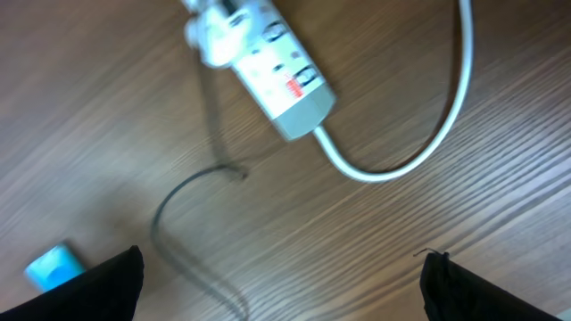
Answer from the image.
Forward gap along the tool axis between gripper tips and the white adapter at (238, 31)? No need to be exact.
It's 0.21 metres.
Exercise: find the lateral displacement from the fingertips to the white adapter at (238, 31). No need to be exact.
0.04 metres to the left, roughly.
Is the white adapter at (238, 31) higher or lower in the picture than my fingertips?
The white adapter at (238, 31) is higher in the picture.
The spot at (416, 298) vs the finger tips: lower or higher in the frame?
The spot at (416, 298) is lower in the frame.
